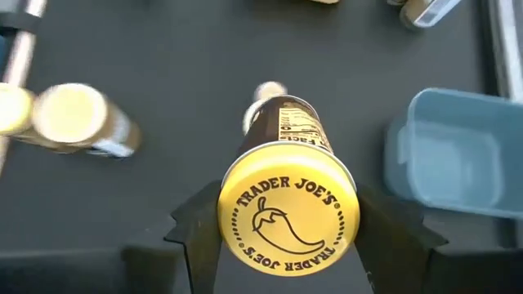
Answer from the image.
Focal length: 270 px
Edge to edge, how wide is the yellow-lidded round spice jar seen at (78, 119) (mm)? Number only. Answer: 56
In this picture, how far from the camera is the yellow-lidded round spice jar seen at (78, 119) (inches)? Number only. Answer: 9.7
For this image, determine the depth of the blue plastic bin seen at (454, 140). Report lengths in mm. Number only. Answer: 404
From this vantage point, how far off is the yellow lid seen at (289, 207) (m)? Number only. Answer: 0.085
